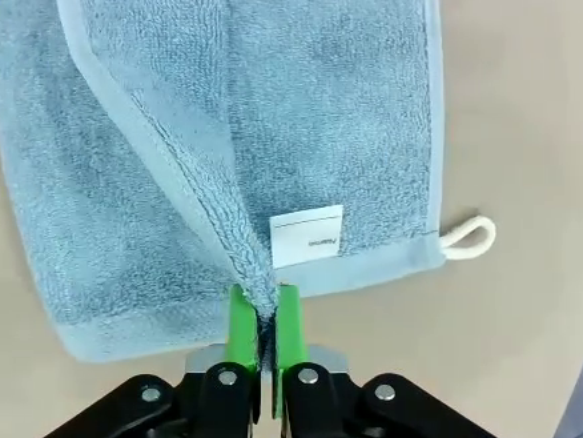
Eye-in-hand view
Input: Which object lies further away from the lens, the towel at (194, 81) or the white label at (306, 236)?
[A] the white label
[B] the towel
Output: A
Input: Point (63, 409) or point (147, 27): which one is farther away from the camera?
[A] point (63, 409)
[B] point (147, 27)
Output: A
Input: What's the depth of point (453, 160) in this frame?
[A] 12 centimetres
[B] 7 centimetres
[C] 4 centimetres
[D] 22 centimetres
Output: D
